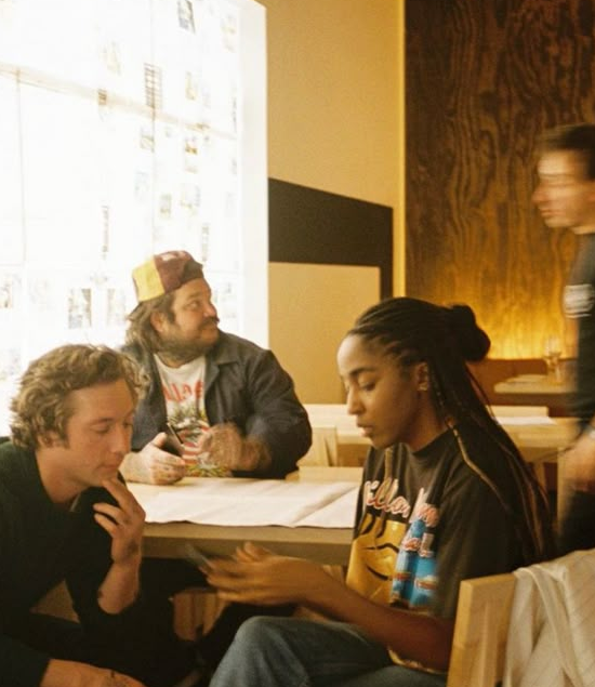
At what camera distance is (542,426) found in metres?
2.85

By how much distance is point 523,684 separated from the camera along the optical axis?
1.40 metres

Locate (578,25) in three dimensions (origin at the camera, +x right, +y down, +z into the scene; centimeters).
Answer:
(136, -154, 571)

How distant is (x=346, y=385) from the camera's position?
166 cm

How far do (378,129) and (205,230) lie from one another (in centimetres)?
201

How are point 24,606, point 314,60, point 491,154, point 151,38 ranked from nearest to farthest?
1. point 24,606
2. point 151,38
3. point 314,60
4. point 491,154

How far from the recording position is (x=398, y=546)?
1.61 meters

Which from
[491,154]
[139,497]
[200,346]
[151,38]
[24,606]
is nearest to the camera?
[24,606]

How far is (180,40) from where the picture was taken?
11.1 ft

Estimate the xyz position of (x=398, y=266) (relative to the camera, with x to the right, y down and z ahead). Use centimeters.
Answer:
(51, -39, 588)

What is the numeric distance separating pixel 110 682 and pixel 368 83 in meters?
3.97

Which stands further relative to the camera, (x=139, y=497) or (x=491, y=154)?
(x=491, y=154)

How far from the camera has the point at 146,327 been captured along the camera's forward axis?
2.63m

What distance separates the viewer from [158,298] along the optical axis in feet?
8.72

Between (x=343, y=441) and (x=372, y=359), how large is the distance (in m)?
1.43

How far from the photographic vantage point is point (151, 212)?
3.26 metres

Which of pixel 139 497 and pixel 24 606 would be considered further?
pixel 139 497

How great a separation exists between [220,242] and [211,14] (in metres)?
0.71

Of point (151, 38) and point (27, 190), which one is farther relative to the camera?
point (151, 38)

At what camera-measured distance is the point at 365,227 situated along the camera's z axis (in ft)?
17.3

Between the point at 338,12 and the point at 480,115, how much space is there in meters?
1.44

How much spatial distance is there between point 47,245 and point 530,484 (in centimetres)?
169

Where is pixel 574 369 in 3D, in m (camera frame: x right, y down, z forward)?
(0.53, 0.05, 2.23)
